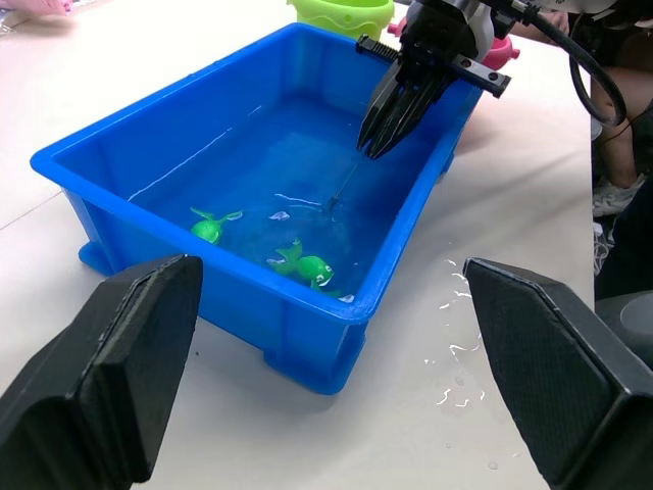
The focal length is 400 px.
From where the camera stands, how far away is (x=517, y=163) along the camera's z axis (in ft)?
1.37

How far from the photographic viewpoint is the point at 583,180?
408 mm

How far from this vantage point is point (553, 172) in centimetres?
41.4

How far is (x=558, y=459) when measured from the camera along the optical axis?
6.5 centimetres

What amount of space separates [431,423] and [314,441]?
0.214ft

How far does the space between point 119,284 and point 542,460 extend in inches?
3.19

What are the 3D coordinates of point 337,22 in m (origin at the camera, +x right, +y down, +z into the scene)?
(0.016, -0.217, 0.392)

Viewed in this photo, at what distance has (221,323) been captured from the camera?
22.3cm

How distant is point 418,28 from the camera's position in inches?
10.11

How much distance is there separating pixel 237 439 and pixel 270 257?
0.11 m

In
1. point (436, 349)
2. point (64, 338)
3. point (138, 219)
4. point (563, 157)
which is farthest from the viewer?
point (563, 157)

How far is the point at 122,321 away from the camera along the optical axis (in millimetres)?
64

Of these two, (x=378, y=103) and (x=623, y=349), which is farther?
(x=378, y=103)

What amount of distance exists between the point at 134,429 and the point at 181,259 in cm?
3.5

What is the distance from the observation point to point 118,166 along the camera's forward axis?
0.795 feet

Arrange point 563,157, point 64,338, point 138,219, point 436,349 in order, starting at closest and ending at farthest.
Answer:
point 64,338
point 138,219
point 436,349
point 563,157

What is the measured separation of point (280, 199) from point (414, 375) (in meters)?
0.15

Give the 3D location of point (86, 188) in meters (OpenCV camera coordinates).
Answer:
(-0.111, -0.026, 0.189)

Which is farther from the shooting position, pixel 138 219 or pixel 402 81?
pixel 402 81

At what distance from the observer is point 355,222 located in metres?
0.29

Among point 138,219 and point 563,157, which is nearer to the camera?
point 138,219

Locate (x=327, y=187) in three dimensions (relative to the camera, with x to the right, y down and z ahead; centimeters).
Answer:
(0.4, -4.4, 31.6)

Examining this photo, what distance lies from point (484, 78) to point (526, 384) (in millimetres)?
230
